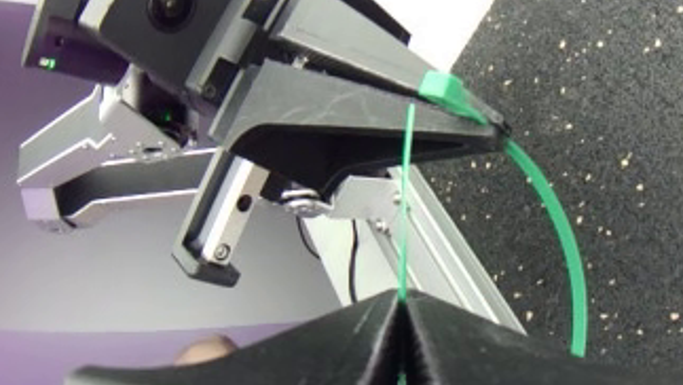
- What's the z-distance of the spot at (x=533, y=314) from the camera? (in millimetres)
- Approximately 363 mm.
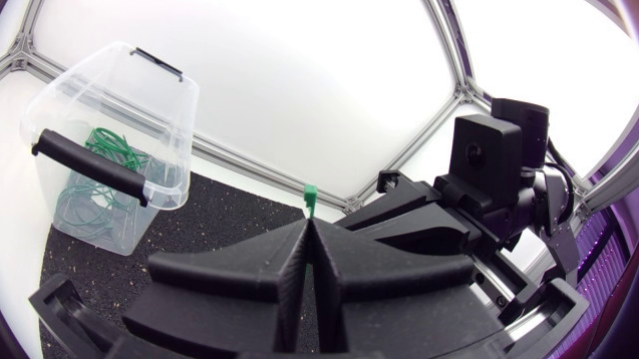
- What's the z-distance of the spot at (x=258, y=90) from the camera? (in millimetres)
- Approximately 516 mm.
